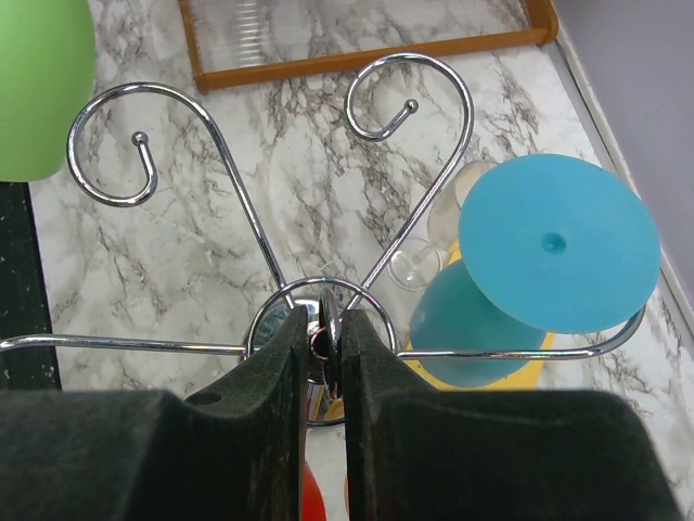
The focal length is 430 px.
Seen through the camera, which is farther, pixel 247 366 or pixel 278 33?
pixel 278 33

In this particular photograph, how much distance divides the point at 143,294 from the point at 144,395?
484 millimetres

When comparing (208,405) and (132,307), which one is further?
(132,307)

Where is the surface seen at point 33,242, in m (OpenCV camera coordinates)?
(-0.352, -0.022, 0.470)

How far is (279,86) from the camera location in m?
0.550

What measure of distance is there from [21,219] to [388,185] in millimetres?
425

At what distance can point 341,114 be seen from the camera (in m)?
0.550

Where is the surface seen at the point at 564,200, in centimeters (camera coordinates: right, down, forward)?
(8.8, -2.5, 17.3)

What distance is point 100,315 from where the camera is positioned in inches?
18.07

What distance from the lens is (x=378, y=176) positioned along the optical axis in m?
0.535

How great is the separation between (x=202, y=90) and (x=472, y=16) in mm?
397

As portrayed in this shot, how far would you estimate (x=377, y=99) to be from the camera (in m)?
0.562

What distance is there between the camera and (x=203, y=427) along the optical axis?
0.137 feet

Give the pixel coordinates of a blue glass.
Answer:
[558, 244]

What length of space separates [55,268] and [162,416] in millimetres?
531

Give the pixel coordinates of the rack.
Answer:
(470,113)

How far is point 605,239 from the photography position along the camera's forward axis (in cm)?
16.8

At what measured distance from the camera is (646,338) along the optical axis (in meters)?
0.523

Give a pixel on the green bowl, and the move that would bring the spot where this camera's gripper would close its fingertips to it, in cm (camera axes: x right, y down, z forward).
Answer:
(38, 76), offset (-13.3, -10.2, 4.0)

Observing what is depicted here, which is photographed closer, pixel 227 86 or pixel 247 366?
pixel 247 366
